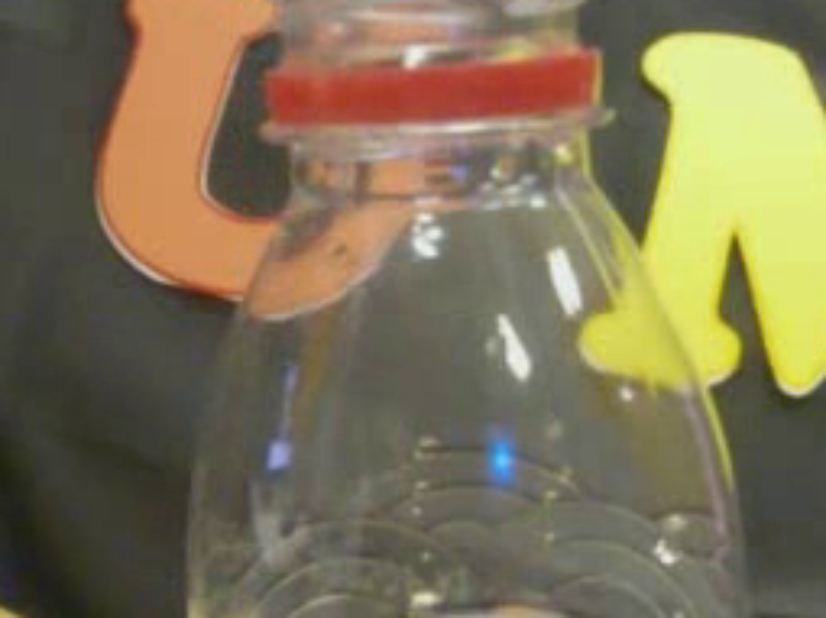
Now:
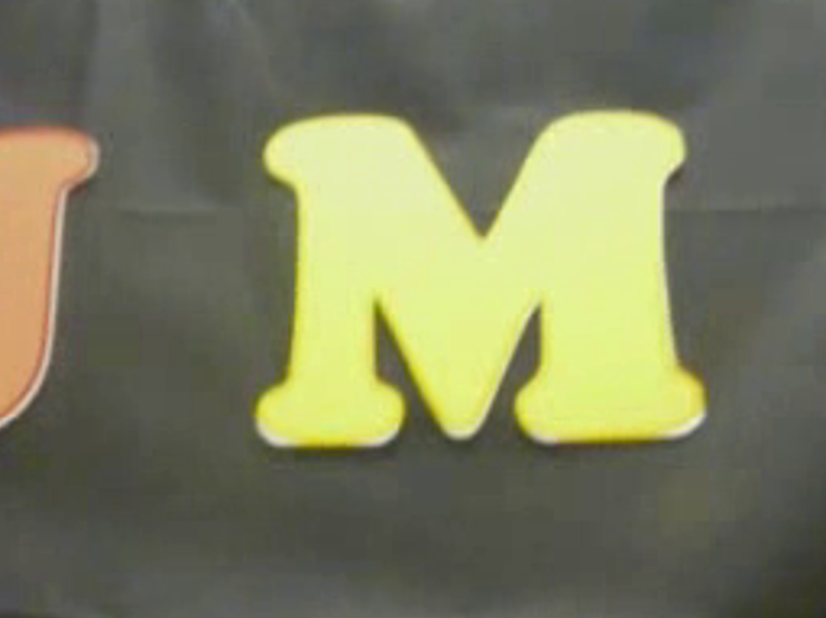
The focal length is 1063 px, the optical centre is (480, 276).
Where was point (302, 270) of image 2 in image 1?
[663, 188]
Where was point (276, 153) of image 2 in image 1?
[656, 62]
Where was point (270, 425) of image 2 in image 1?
[594, 346]
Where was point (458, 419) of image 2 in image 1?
[795, 376]
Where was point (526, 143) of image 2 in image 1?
out of view
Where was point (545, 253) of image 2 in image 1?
out of view
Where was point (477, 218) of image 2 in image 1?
out of view
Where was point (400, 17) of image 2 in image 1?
out of view
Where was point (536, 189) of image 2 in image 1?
out of view
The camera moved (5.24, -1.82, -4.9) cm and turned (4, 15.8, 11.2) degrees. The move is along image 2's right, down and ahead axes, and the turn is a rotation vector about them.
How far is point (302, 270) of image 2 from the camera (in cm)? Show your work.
In image 1: (663, 188)
Lens distortion: too large to triangulate
Depth ≈ 81.5 cm
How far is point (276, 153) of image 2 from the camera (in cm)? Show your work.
In image 1: (656, 62)
Lens distortion: too large to triangulate
Depth ≈ 84.2 cm
